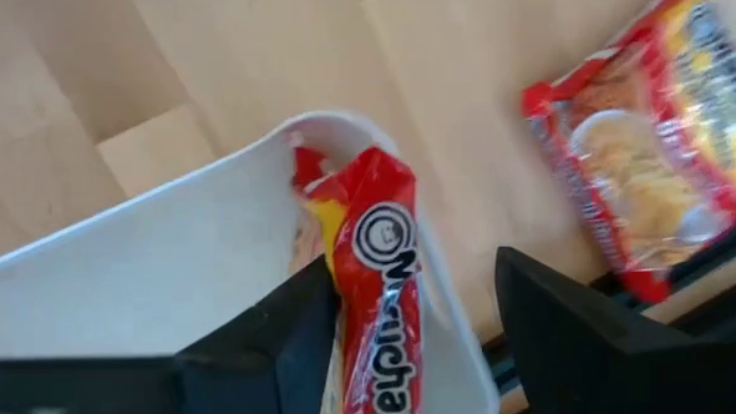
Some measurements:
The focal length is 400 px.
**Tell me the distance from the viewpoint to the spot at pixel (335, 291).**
9.6 cm

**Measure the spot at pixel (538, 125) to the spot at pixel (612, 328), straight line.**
15.2 cm

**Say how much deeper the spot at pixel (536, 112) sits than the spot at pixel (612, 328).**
12.8 cm

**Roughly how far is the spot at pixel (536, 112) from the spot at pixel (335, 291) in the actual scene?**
14.6 cm

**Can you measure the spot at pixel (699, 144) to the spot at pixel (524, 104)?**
8.2 cm

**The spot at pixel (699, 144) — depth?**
18.7 cm

